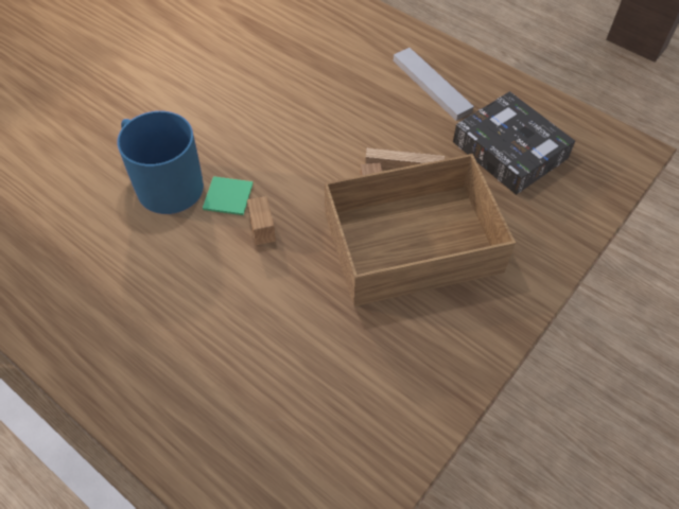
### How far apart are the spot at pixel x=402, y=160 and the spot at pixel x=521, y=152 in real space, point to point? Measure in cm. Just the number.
16.3

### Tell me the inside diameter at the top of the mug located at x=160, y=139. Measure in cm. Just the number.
9.0

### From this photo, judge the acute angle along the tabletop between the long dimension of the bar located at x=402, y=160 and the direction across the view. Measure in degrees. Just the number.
7

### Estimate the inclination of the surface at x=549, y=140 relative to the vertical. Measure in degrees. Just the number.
90

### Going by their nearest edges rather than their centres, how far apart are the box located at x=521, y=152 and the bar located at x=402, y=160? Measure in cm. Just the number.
4.1

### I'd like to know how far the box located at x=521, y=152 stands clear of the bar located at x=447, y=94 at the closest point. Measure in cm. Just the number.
2.6

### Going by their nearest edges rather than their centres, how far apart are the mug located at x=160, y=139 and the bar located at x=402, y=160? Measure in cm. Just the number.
22.7

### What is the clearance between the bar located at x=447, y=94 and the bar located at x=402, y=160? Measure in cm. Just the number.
9.2

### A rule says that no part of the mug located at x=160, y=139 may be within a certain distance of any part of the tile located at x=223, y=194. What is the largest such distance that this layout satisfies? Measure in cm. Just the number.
0.9

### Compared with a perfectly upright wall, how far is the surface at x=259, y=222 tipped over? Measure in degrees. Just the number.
89

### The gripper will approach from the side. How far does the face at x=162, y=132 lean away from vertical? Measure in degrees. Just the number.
0

